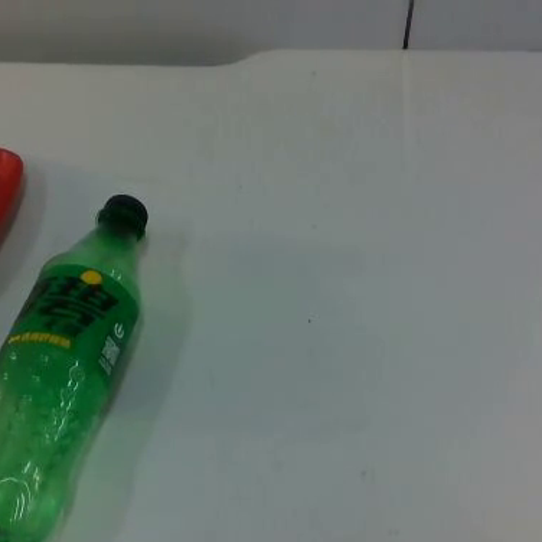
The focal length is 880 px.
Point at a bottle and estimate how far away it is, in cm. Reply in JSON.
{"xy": [0, 486], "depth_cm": 40.5}
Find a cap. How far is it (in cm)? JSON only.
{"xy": [123, 212], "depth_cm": 54.3}
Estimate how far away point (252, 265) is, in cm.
56.3
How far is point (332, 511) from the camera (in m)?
0.443
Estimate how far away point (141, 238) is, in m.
0.584
